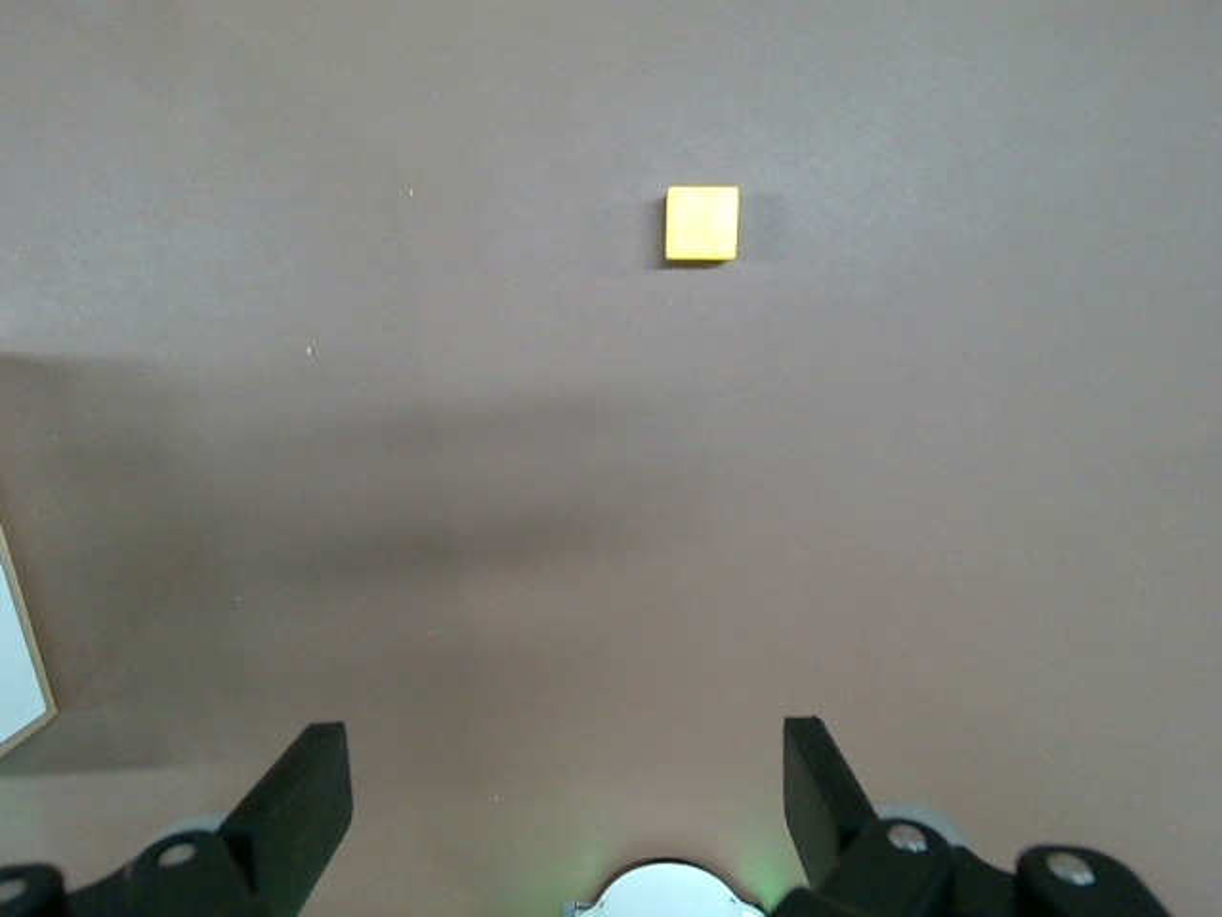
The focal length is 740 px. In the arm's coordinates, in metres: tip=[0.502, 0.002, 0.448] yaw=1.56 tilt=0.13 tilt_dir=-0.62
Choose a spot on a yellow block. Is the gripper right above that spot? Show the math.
Yellow block: pixel (701, 211)
Where the gripper would land: (638, 410)
Gap right in the image: about 0.048 m
Gap up in the image: about 0.153 m
Image right, in the arm's axes = (cos(yaw), sin(yaw)) = (cos(1.56), sin(1.56)) = (0.011, 1.000)
Image up, in the arm's axes = (-sin(yaw), cos(yaw)) = (-1.000, 0.011)
Move = gap right * image right + gap up * image up = 0.048 * (0.011, 1.000) + 0.153 * (-1.000, 0.011) = (-0.152, 0.050) m
Goal = tip + move = (0.502, 0.002) + (-0.152, 0.050) = (0.350, 0.052) m
Distance to move = sqrt((-0.152)^2 + 0.050^2) = 0.160 m
Lined up (within 0.02 m)? 0.160 >= 0.02, so no
